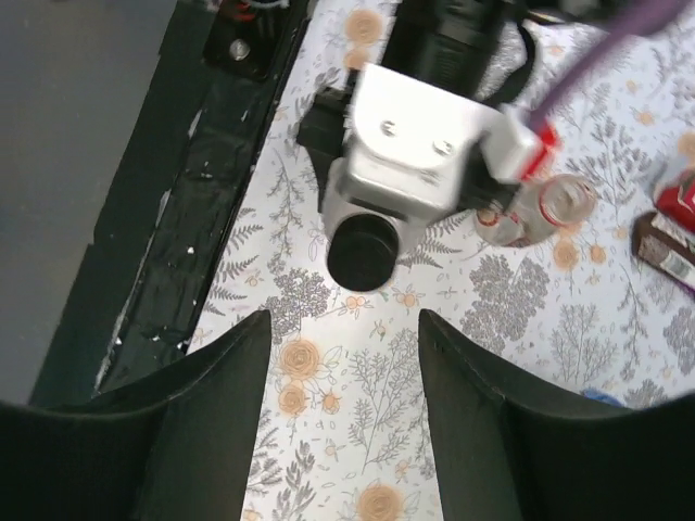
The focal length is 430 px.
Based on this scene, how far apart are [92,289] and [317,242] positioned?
0.742ft

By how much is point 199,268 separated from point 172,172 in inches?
4.00

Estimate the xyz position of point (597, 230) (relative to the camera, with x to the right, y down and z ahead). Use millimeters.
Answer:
(280, -39, 475)

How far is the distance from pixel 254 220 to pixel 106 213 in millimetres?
145

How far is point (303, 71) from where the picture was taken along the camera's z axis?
17.65 inches

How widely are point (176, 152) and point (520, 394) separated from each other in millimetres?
432

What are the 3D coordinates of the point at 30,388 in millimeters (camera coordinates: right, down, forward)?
(-305, 118, 406)

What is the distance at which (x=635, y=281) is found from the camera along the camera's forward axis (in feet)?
1.564

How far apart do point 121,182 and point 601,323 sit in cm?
53.1

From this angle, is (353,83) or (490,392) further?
(353,83)

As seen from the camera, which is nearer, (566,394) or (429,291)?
(566,394)

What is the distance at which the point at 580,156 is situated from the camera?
0.477m

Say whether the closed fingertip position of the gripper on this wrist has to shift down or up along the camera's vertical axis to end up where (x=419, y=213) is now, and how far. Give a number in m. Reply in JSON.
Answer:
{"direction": "up", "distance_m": 0.038}

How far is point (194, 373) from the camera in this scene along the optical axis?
8.9 cm

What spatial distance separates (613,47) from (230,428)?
136 mm

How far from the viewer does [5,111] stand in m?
0.417

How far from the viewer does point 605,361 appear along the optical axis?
1.536 feet

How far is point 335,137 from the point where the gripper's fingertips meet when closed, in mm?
100

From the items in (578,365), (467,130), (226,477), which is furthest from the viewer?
(578,365)

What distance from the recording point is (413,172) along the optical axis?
15.1 centimetres

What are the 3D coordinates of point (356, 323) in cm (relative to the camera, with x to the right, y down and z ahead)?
(0.9, 6.1, 44.1)

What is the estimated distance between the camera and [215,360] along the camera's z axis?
9.7 cm

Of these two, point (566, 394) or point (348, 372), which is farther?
point (348, 372)

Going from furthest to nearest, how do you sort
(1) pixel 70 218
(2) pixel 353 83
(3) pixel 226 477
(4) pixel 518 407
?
(1) pixel 70 218 > (2) pixel 353 83 > (3) pixel 226 477 > (4) pixel 518 407

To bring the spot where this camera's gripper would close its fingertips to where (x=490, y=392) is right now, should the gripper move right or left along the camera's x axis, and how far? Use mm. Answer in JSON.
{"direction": "right", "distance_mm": 28}

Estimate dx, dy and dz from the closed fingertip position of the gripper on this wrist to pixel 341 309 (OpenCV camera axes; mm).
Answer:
(-5, 27, 291)

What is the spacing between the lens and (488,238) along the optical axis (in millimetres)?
458
